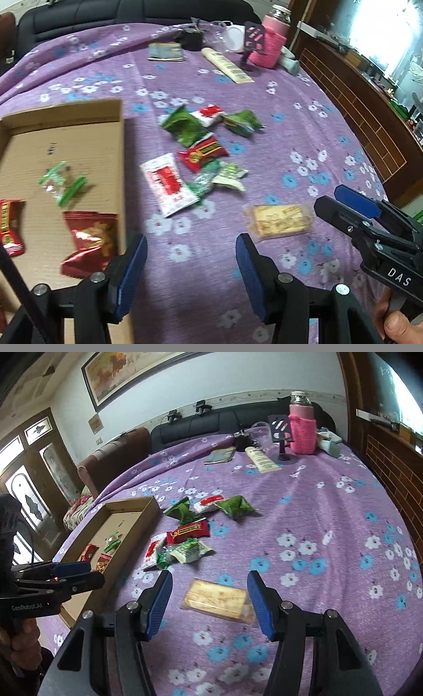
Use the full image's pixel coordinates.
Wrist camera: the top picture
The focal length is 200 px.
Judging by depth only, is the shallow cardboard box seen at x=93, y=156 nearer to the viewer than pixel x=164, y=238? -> Nope
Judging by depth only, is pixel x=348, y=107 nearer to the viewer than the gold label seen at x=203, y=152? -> Nope
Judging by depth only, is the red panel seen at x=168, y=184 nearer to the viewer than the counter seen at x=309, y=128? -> Yep
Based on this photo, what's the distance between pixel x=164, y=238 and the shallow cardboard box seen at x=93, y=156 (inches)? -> 5.0
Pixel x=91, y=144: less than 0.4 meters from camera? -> Yep
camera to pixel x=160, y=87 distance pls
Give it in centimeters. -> 31.7
